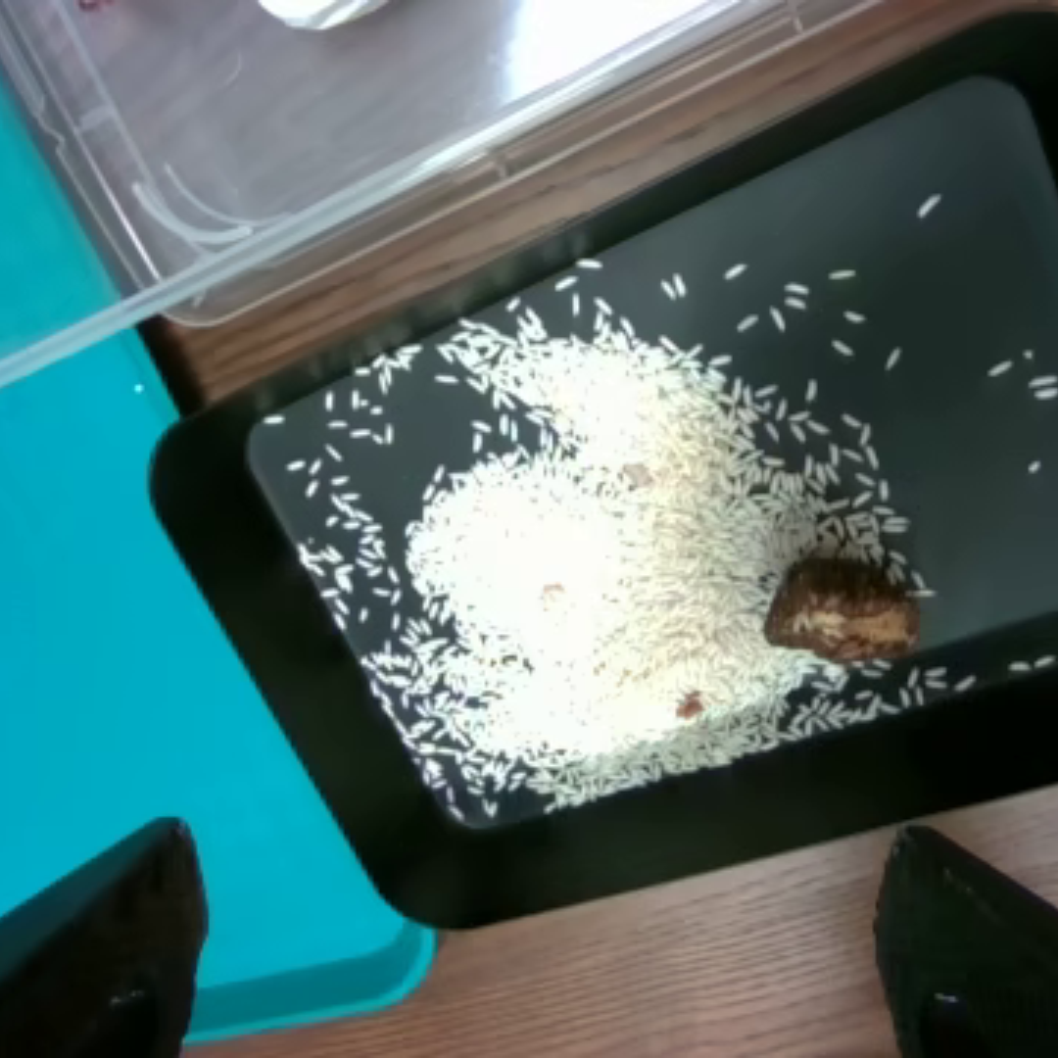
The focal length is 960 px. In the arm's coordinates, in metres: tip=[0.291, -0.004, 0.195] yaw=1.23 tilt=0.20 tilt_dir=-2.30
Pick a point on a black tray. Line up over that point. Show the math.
Black tray: at (1003, 116)
Going straight down, the gripper lands at: (667, 414)
Gap right in the image ≈ 0.080 m
Gap up in the image ≈ 0.080 m
Image right, in the arm's axes = (cos(yaw), sin(yaw)) = (cos(1.23), sin(1.23)) = (0.334, 0.942)
Image up, in the arm's axes = (-sin(yaw), cos(yaw)) = (-0.942, 0.334)
Move = gap right × image right + gap up × image up = 0.080 × (0.334, 0.942) + 0.080 × (-0.942, 0.334) = (-0.049, 0.102) m
New position = tip + move = (0.291, -0.004) + (-0.049, 0.102) = (0.242, 0.098) m
Length of the move = √((-0.049)² + 0.102²) = 0.113 m
Lined up already (within 0.02 m)? 0.113 ≥ 0.02, so no
